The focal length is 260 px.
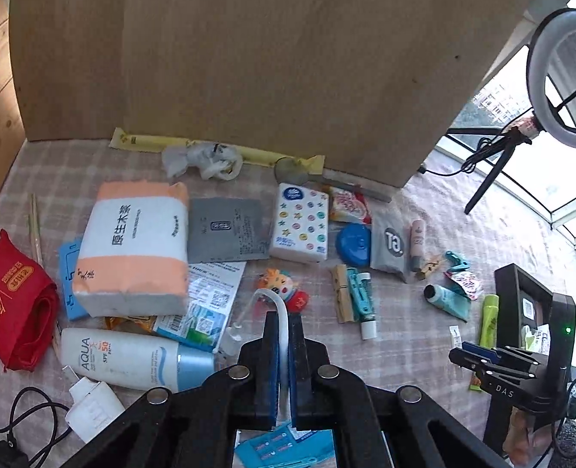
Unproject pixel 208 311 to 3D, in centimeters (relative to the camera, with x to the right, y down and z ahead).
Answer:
(-6.3, 6.1, 19.6)

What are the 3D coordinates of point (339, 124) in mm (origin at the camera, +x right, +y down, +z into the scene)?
(56, -120, 267)

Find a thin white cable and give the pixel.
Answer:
(278, 302)

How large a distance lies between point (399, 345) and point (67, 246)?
0.36 meters

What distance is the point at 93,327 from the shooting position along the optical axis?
6.74 inches

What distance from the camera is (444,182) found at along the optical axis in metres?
0.42

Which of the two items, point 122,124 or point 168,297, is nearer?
point 168,297

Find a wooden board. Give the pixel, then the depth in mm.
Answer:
[267,53], 198 mm

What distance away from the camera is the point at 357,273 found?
26.5 centimetres

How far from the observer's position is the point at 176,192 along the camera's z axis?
0.665 feet

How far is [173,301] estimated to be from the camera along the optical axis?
0.16 m

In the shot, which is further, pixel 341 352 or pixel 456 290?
pixel 456 290

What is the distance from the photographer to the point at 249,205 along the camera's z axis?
0.26 meters

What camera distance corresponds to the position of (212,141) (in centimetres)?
27.0

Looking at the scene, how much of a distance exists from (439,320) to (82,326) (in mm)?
400

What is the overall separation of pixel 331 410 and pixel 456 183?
1.668 ft

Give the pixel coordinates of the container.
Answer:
(516, 285)

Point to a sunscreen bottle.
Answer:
[130, 358]

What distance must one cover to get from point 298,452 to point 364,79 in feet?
1.19

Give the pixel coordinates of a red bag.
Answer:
(14, 302)

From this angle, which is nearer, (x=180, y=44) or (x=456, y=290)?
(x=180, y=44)

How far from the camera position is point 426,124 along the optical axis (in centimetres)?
26.6
